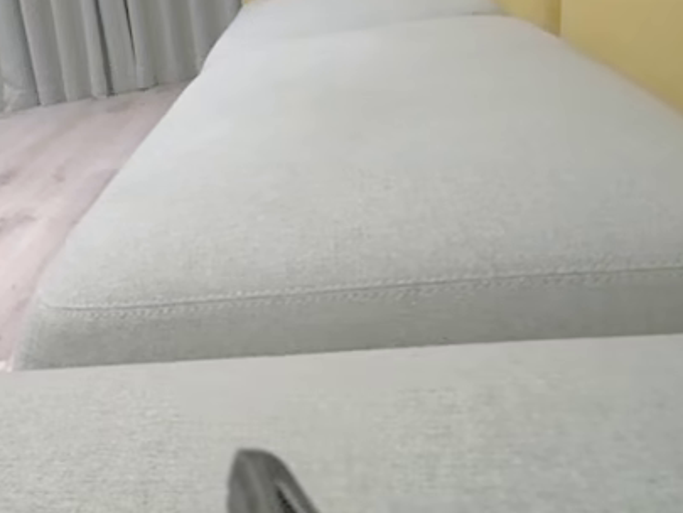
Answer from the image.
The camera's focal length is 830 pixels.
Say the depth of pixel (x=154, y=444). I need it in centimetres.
32.0cm

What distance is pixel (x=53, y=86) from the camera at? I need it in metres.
3.641m

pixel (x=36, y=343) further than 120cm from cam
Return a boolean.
False

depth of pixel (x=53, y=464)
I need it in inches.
12.1in

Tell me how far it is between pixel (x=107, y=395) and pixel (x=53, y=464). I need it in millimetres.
62mm

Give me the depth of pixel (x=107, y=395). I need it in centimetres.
36.5cm

